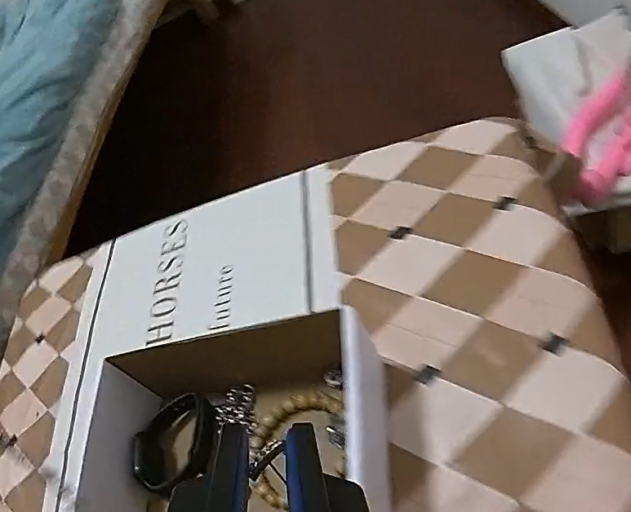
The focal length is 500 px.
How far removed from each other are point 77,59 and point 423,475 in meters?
1.002

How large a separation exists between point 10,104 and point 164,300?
57.9 cm

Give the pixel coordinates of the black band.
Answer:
[176,437]

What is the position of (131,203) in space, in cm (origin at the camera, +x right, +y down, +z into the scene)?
(-53.9, -16.4, 142.1)

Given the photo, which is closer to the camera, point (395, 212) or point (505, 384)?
point (505, 384)

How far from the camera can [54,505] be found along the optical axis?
0.334 metres

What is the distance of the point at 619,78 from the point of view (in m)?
0.680

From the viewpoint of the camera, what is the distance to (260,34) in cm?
185.2

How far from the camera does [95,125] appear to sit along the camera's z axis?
35.23 inches

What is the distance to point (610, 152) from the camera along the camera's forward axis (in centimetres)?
62.8

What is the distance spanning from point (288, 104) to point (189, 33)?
1.106m

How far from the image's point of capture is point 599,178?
0.584m

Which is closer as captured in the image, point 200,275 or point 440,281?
point 440,281

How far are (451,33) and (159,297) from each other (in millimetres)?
1300

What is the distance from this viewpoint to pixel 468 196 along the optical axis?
377mm

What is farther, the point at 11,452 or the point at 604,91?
the point at 604,91

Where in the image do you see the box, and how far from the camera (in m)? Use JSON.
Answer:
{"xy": [91, 457], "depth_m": 0.274}

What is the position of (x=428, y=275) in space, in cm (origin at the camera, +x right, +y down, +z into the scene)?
(7.9, 1.3, 34.7)

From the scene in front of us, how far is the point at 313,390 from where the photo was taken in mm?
322
